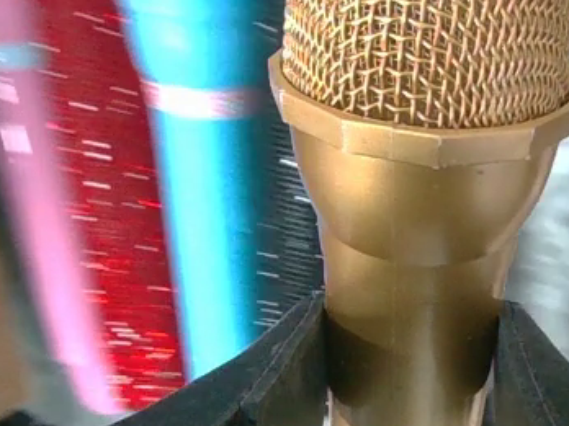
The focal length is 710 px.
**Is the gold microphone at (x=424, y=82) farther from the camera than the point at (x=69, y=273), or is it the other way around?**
The point at (x=69, y=273)

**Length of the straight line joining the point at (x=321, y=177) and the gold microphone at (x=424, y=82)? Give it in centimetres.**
2.3 cm

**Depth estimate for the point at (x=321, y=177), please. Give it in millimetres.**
112 mm

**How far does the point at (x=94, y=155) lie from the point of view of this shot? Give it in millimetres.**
271 mm

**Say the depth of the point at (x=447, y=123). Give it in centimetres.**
9.8 cm

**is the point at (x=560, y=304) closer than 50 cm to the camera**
Yep

